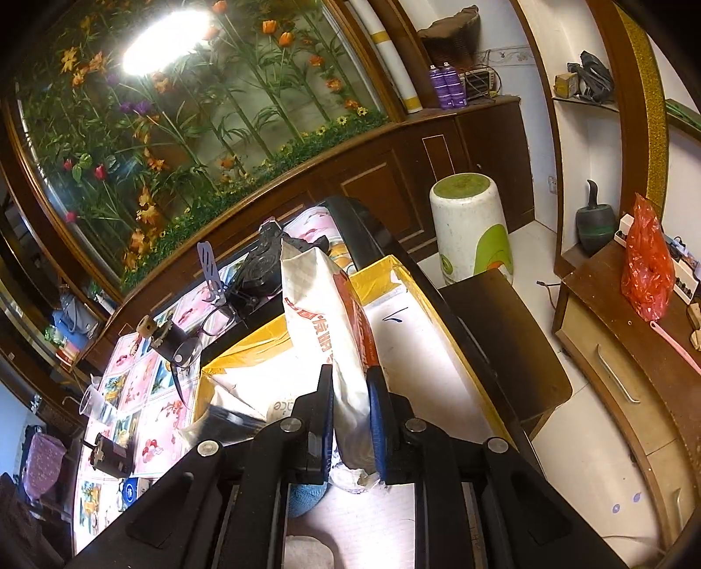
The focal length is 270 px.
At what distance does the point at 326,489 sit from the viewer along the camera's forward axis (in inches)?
6.10

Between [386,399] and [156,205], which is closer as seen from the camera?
[386,399]

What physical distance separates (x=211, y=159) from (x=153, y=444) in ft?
3.897

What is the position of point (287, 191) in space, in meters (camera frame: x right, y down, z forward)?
(-0.259, -0.487, 1.097)

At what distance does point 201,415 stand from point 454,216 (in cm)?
94.1

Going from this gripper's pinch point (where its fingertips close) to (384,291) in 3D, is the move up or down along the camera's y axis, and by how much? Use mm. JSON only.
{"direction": "up", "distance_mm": 46}

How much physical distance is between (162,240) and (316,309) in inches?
55.74

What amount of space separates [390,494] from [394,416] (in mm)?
97

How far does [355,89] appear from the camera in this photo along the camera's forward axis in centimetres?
94.0

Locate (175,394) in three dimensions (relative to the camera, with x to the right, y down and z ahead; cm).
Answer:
(-25.3, 13.7, 32.5)

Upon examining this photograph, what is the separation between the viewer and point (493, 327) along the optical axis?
48.2cm

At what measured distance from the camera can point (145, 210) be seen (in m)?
1.007

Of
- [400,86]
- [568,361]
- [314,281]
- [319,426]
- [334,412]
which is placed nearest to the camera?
[319,426]

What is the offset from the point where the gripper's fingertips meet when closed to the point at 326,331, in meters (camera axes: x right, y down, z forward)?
(-0.011, -0.022, 0.009)

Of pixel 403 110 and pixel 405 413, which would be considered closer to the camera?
pixel 405 413

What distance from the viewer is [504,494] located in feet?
0.146

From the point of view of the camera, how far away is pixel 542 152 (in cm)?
88.8

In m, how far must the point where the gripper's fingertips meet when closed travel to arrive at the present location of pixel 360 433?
0.033

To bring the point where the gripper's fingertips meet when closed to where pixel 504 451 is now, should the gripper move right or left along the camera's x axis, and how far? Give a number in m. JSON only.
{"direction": "right", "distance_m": 0.045}

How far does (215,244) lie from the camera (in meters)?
1.163

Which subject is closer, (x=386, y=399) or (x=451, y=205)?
(x=386, y=399)

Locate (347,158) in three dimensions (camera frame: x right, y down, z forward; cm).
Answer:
(0.7, -63.2, 106.0)

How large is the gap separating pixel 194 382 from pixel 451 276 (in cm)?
104.0

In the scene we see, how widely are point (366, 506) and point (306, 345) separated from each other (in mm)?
112

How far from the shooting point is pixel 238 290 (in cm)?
37.1

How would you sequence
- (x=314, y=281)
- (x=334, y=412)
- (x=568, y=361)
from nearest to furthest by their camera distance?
(x=334, y=412)
(x=314, y=281)
(x=568, y=361)

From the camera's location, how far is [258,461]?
2.37 inches
